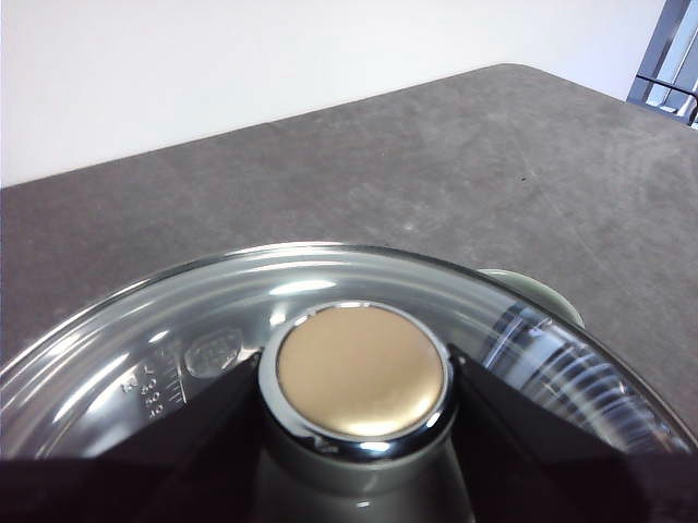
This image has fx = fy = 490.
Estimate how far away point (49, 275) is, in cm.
41.0
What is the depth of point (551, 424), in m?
0.089
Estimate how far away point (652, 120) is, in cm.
76.1
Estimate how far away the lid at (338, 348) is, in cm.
15.0
